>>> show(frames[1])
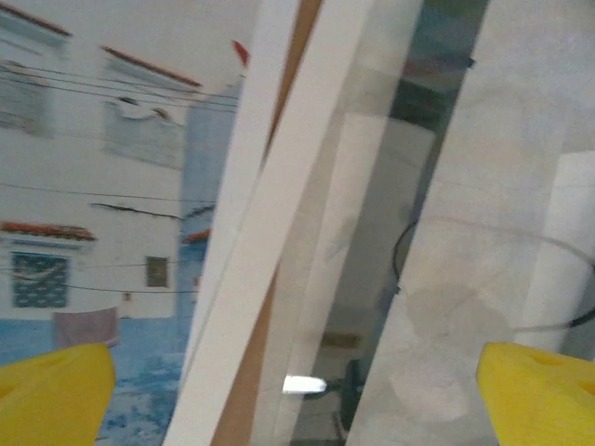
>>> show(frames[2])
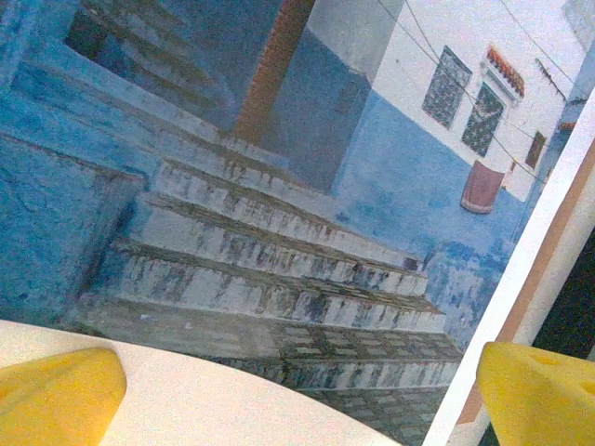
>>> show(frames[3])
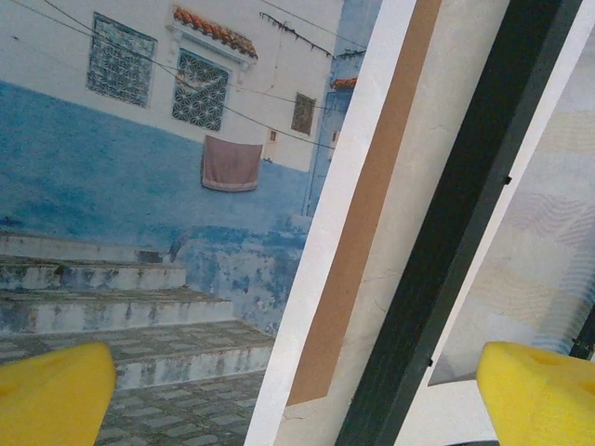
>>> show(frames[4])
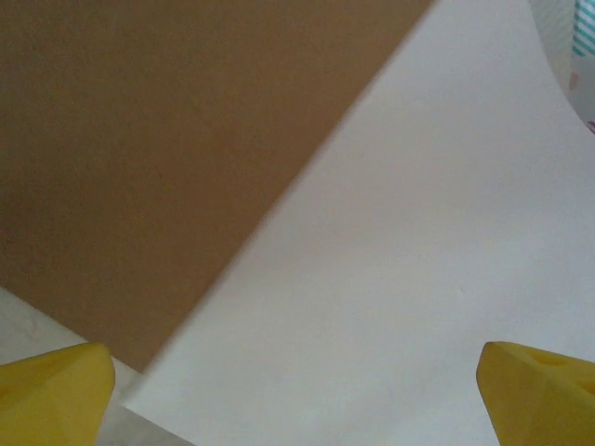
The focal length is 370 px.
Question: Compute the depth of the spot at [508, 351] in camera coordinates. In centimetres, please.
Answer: 8.2

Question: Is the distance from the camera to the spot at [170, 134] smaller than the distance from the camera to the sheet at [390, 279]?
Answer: Yes

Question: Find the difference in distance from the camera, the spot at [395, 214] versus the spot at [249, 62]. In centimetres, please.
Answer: 9.6

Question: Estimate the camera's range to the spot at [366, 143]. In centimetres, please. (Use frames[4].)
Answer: 21.5

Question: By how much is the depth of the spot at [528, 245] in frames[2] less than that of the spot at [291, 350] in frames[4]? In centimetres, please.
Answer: 3.5

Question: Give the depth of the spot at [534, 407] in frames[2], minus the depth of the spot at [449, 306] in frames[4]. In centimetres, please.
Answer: -27.0

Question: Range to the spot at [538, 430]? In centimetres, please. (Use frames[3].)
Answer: 7.2

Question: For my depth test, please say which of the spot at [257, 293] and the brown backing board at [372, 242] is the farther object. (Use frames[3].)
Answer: brown backing board at [372, 242]

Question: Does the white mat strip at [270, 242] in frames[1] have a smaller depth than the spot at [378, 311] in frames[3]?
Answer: Yes

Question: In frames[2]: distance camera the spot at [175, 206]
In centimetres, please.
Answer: 8.7

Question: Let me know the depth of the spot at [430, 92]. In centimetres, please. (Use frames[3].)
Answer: 17.6

